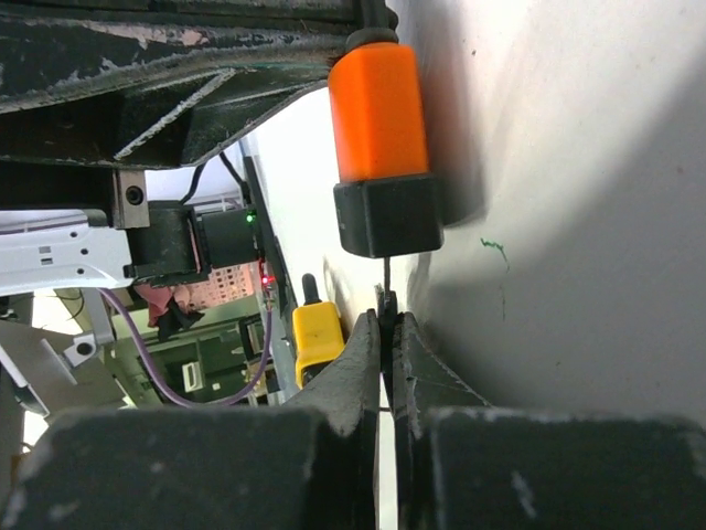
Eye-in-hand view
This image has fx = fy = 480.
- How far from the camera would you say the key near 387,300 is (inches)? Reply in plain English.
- The key near 387,300 lies at roughly 5.3 inches from the camera.
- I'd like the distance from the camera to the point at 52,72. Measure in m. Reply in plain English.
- The point at 52,72 lies at roughly 0.094 metres from the camera.
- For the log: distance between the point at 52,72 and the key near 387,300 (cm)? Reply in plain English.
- As the crow flies, the point at 52,72 to the key near 387,300 is 9.0 centimetres.
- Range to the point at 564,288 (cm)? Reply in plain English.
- From the lens, the point at 564,288 is about 7.9 centimetres away.
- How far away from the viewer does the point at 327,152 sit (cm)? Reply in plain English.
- The z-distance from the camera to the point at 327,152 is 21.8 centimetres.
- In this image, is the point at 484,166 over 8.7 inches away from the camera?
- Nope
